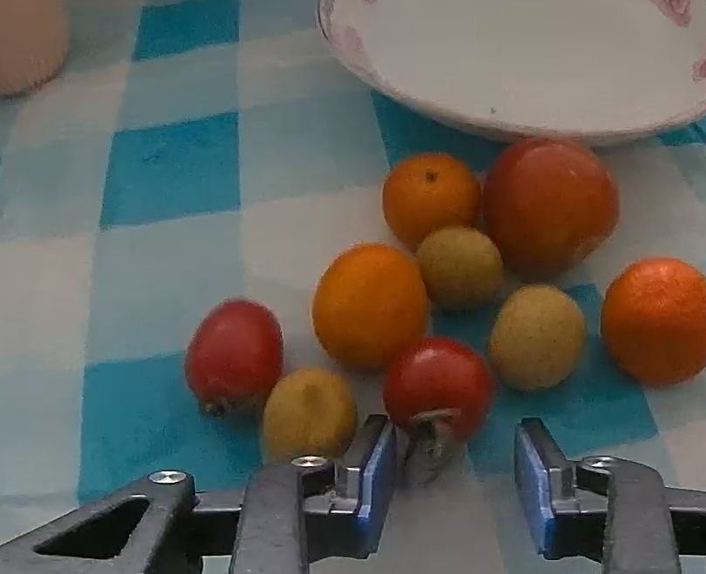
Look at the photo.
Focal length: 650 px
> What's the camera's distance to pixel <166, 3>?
Roughly 33.2 cm.
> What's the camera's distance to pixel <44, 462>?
Roughly 17.5 cm.
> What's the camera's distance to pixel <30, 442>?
Roughly 17.9 cm.
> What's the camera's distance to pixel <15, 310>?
Roughly 20.9 cm.
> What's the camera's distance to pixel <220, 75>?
Roughly 28.3 cm.
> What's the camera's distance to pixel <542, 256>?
Roughly 18.8 cm.
